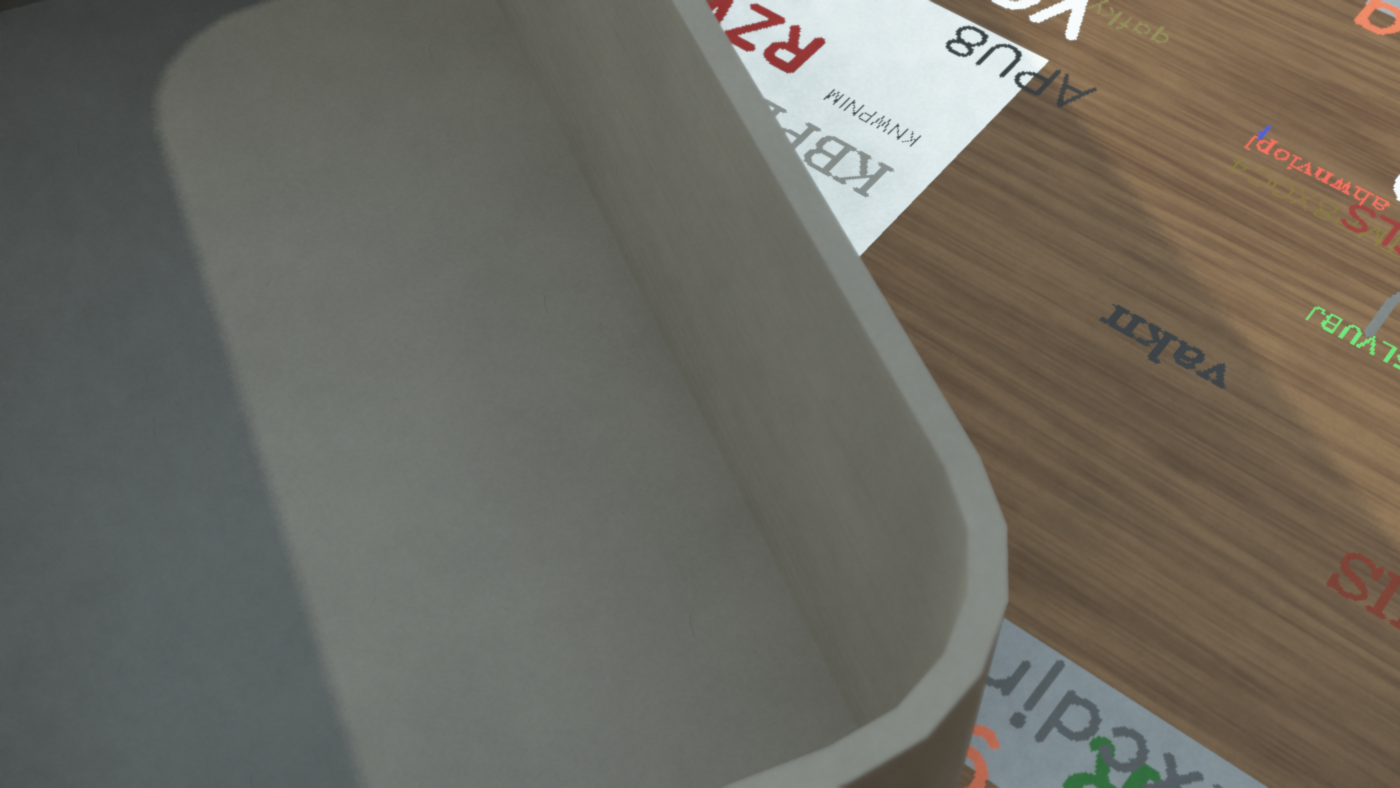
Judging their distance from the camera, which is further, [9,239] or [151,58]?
[151,58]

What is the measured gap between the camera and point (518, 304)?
1.076 feet

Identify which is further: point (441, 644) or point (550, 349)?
point (550, 349)

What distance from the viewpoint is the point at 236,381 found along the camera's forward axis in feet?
1.043

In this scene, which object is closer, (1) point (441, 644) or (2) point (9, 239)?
(1) point (441, 644)

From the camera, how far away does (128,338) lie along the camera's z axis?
324 millimetres

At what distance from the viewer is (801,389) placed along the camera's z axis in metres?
0.248

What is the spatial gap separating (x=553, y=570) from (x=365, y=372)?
5.4 cm

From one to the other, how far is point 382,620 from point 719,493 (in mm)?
60

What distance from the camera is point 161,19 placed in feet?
1.227

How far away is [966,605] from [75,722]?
0.513 ft

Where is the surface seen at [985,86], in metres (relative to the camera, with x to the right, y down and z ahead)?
(0.058, -0.063, 0.365)

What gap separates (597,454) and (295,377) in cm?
5.7

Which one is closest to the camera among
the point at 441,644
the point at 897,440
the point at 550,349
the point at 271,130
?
the point at 897,440

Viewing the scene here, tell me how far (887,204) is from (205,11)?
0.492ft

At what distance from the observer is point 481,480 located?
305mm

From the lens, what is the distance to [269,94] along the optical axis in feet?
1.183

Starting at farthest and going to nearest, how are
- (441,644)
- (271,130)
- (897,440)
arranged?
(271,130) > (441,644) > (897,440)

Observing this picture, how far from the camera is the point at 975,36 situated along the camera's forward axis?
374mm

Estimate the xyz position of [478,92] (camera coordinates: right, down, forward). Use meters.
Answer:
(-0.045, -0.061, 0.361)

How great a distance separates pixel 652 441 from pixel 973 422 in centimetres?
5.7

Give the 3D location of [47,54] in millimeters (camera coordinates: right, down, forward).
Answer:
(-135, -70, 368)

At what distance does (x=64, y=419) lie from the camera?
31.3 cm
